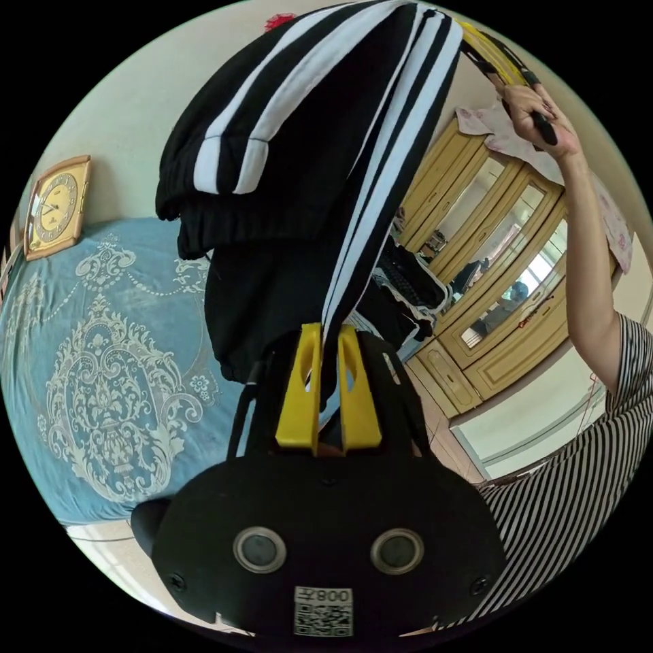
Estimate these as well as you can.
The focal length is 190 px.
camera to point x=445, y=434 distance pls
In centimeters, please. 149.7 centimeters.
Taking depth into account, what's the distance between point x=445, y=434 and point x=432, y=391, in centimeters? Estimated: 46.2 centimeters.
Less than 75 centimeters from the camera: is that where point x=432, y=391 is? nope
